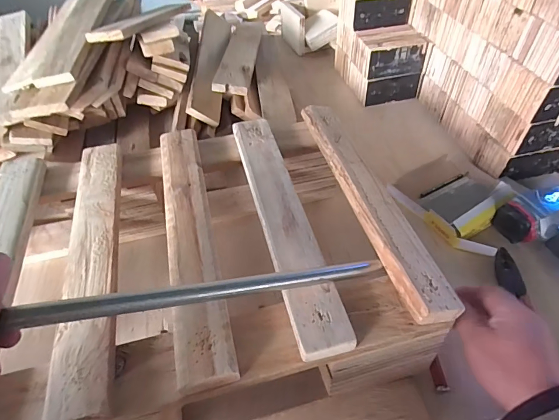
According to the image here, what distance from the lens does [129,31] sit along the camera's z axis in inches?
24.49

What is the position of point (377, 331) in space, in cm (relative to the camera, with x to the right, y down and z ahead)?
(8.9, 11.0, 34.6)

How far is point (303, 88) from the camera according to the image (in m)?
0.88

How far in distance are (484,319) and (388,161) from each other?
38.1 cm

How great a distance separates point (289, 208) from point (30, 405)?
296 mm

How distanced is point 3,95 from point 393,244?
65.4 centimetres

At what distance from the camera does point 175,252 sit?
39.5cm

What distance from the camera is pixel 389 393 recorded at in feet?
1.38

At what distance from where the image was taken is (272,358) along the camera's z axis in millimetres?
331

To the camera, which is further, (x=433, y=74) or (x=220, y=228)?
(x=433, y=74)

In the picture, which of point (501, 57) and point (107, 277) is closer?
point (107, 277)

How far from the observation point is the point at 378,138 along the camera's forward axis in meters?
0.75

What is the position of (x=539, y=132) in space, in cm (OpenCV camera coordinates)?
(39.4, -11.8, 57.9)

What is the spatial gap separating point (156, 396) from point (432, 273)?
0.878ft

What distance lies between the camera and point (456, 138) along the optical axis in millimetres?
727

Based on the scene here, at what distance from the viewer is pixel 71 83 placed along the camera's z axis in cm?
56.2

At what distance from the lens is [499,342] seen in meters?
0.34

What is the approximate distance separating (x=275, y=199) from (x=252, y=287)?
5.91 inches

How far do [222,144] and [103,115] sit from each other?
0.30m

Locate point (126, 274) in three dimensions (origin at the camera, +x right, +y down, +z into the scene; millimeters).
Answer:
(-212, 90, 531)

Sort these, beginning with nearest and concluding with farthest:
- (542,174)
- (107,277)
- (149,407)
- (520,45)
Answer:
(149,407)
(107,277)
(520,45)
(542,174)

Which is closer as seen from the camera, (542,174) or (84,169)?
(84,169)

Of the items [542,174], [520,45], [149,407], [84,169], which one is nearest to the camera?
[149,407]
